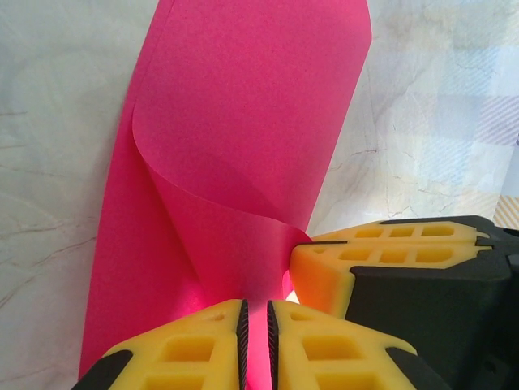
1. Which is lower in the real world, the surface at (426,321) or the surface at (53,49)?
The surface at (53,49)
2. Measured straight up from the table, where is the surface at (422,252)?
5.5 cm
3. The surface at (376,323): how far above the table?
5.2 cm
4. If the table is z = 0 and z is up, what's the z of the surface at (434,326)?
6.6 cm
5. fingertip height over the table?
2.8 cm
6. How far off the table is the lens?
8.3 cm
